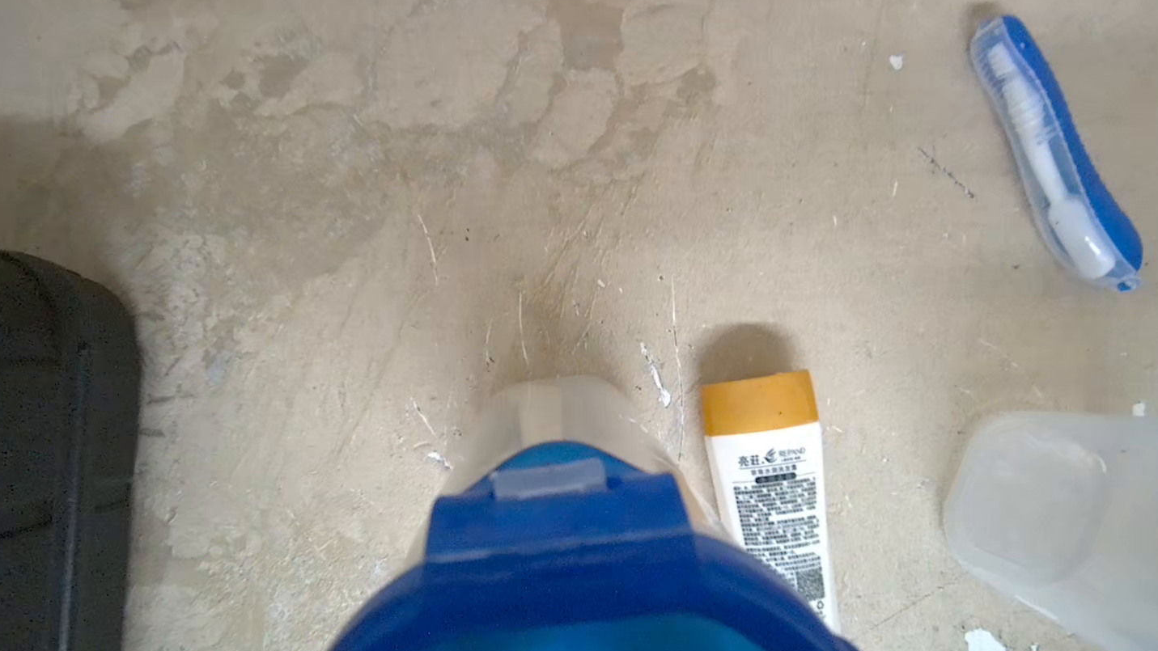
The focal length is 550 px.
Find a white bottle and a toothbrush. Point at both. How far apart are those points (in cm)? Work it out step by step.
White bottle: pixel (761, 413), depth ≈ 19.8 cm
Toothbrush: pixel (1068, 214), depth ≈ 20.6 cm
Offset across the image ≈ 13.9 cm
Depth offset = 20.6 − 19.8 = 0.8 cm
Total distance = √(offset across the image² + depth offset²) = √(13.9² + 0.8²) = 13.9 cm
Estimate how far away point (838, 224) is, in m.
0.219
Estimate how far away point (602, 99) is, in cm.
22.0
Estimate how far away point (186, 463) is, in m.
0.224
